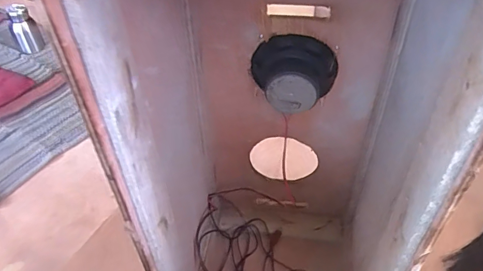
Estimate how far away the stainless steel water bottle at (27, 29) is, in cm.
116.8
